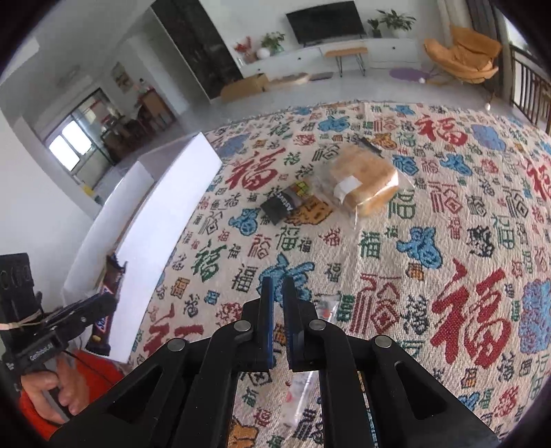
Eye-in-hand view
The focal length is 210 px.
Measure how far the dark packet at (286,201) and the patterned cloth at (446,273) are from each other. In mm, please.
about 237 mm
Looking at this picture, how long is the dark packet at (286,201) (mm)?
about 77 mm
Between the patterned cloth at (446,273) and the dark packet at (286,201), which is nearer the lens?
the patterned cloth
